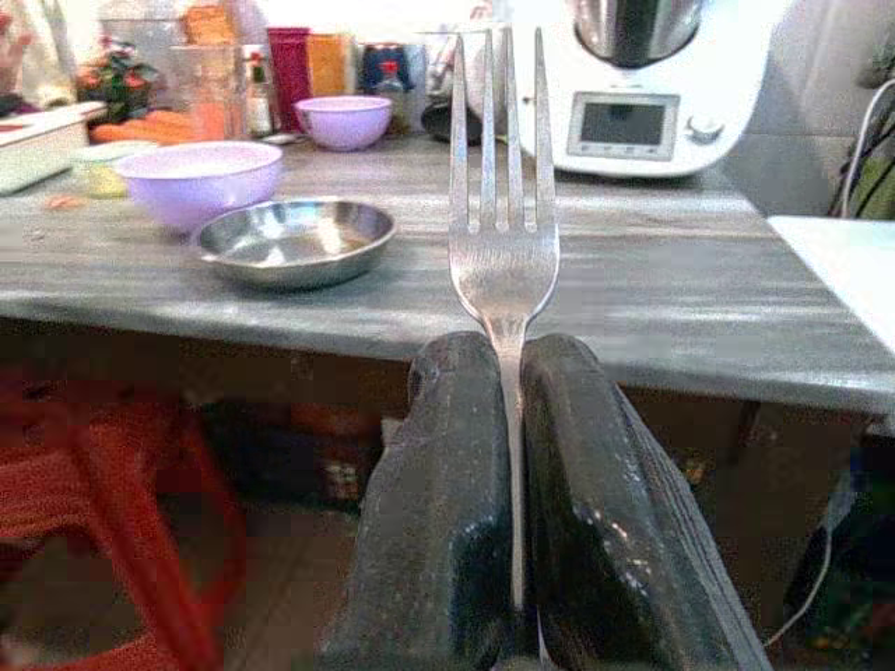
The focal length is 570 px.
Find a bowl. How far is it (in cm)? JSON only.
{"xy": [190, 182], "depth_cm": 45.5}
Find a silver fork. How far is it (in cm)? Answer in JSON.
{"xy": [505, 259], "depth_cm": 12.0}
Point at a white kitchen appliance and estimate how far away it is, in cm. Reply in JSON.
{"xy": [657, 83], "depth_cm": 64.6}
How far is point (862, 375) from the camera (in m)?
0.311
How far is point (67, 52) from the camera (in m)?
1.053
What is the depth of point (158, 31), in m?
0.931
